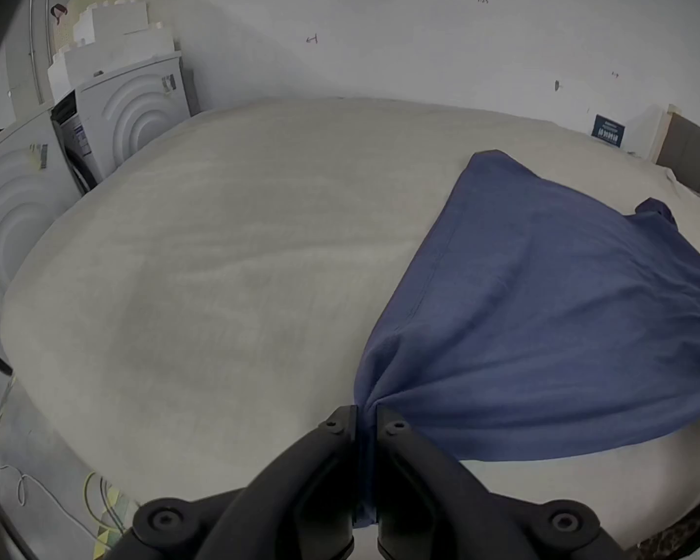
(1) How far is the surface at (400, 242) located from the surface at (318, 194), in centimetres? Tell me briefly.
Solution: The surface at (400, 242) and the surface at (318, 194) sit about 14.0 centimeters from each other.
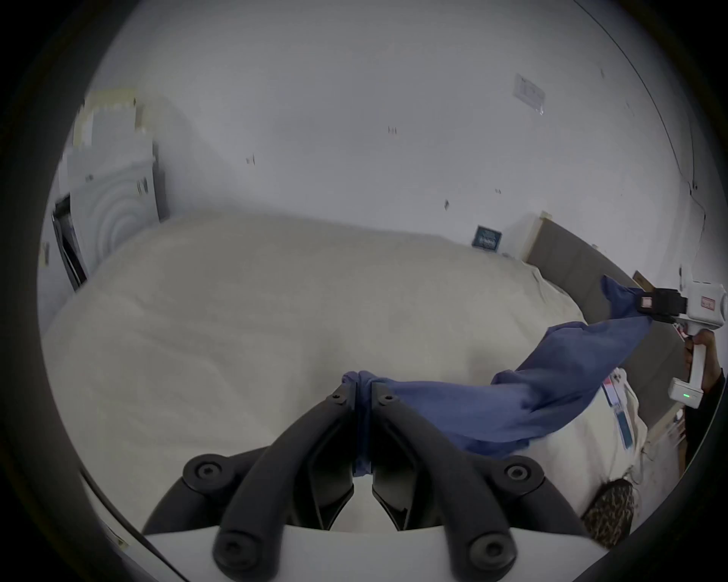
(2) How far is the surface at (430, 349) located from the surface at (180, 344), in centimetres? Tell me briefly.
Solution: The surface at (430, 349) and the surface at (180, 344) sit about 50.3 centimeters from each other.
